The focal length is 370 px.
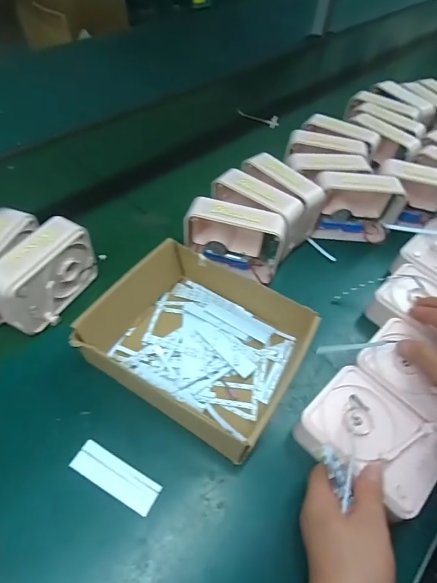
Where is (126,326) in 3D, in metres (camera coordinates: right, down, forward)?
(-0.115, 0.044, 0.454)

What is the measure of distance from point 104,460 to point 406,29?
8.252ft

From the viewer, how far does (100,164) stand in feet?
2.265

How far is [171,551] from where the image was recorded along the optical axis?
1.068 ft

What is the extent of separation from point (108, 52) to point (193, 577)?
1907mm

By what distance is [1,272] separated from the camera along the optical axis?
39.8 centimetres

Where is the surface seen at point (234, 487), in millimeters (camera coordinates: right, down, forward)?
(16, 193, 360)

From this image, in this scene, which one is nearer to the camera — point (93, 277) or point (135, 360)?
point (135, 360)

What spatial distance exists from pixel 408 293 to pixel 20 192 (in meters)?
0.667

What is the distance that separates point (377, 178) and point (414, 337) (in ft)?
0.764

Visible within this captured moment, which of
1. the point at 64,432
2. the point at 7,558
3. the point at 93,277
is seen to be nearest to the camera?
the point at 7,558

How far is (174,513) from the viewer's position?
1.124 feet

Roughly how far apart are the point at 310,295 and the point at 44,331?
360 millimetres

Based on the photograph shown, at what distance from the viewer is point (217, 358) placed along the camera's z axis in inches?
17.17

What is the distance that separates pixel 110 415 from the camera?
1.280ft

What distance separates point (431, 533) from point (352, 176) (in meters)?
0.432

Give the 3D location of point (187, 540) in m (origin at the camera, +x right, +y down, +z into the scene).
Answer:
(-0.028, 0.226, 0.331)

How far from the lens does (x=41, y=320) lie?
0.456 metres

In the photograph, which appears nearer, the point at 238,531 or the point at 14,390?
the point at 238,531

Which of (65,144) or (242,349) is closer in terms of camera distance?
(242,349)

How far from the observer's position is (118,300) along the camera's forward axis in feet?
1.367

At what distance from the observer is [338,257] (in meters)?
0.561

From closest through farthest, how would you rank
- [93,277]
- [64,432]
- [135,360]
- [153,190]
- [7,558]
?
[7,558] < [64,432] < [135,360] < [93,277] < [153,190]
